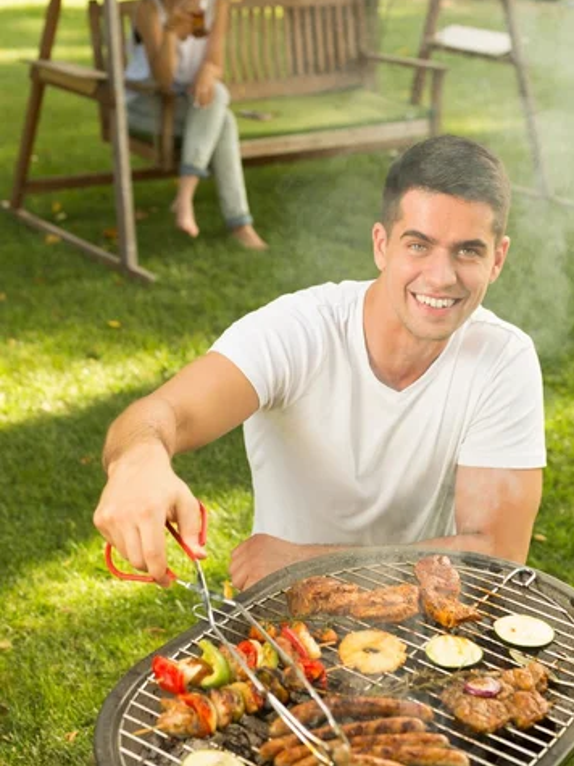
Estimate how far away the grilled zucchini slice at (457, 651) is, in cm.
219.5
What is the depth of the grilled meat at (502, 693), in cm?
203.7
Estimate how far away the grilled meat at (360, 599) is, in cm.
229.9
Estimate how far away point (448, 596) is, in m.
2.322
